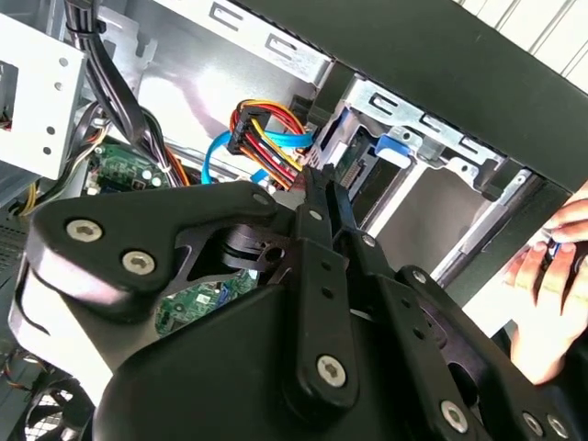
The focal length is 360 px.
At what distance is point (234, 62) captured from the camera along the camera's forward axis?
0.956ft

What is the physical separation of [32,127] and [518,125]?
203 mm

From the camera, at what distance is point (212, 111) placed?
1.021 feet

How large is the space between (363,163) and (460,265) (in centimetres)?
7.6

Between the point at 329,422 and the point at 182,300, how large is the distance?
0.36 metres

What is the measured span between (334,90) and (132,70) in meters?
0.16

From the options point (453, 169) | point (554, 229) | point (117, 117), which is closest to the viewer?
point (453, 169)

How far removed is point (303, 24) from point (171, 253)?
0.322 feet

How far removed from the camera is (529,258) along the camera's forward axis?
390 millimetres

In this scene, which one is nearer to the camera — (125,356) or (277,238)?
(125,356)

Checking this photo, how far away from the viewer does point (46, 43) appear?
13.6 cm

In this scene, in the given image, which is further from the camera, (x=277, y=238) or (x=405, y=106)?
(x=405, y=106)

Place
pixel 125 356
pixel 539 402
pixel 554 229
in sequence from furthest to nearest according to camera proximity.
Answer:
1. pixel 554 229
2. pixel 539 402
3. pixel 125 356

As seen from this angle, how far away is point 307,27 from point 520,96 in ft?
0.29

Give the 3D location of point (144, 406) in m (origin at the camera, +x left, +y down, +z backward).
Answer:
(0.022, 0.028, -0.053)

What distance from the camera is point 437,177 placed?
0.26m

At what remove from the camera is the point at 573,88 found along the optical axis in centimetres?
14.4

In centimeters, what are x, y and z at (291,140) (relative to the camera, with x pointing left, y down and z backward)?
(0.1, -4.6, -21.4)

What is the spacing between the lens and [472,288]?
0.642ft

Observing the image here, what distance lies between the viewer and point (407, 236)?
0.894 feet

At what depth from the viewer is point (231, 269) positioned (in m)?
0.11

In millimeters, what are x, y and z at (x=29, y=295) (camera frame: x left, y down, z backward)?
(52, 15, -71)
